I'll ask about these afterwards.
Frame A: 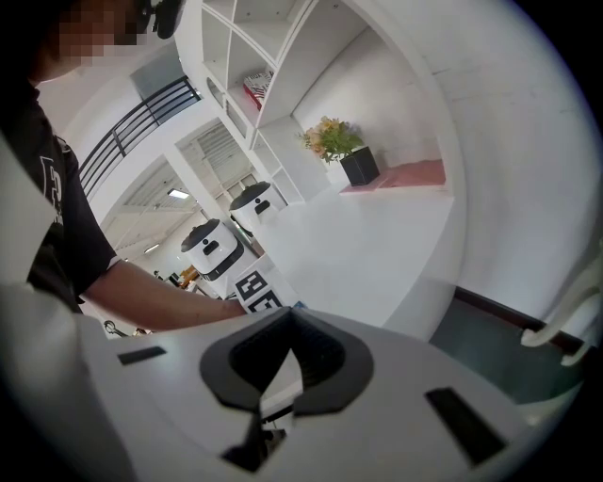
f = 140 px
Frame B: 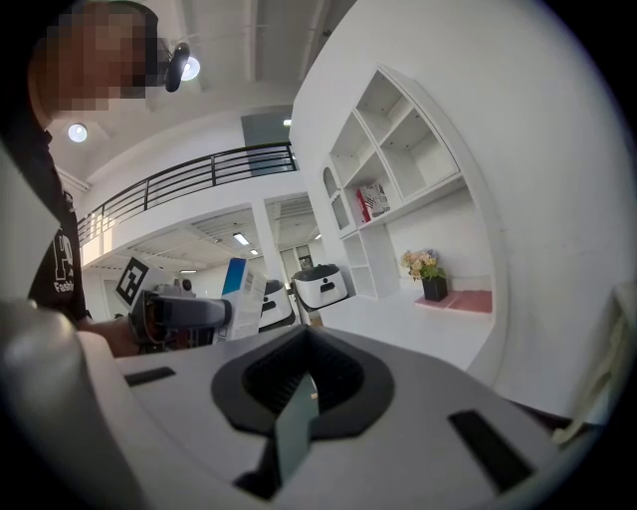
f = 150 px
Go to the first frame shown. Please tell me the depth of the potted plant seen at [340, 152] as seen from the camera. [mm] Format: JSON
{"estimate_mm": 390}
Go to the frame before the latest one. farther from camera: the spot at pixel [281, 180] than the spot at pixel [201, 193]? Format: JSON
{"estimate": false}
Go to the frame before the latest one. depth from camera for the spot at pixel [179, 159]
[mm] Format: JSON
{"estimate_mm": 1532}
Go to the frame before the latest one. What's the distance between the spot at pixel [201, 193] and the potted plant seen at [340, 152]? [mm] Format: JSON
{"estimate_mm": 2039}
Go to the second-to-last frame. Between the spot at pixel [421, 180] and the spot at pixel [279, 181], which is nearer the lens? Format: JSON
{"estimate": "spot at pixel [421, 180]"}
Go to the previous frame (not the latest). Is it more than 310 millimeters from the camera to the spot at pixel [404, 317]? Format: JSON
{"estimate": false}
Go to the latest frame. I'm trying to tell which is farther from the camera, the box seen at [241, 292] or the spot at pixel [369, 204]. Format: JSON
{"estimate": "spot at pixel [369, 204]"}
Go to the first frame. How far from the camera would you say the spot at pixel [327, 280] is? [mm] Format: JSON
{"estimate_mm": 262}
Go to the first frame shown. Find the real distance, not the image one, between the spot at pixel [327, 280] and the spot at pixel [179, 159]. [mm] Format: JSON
{"estimate_mm": 2445}
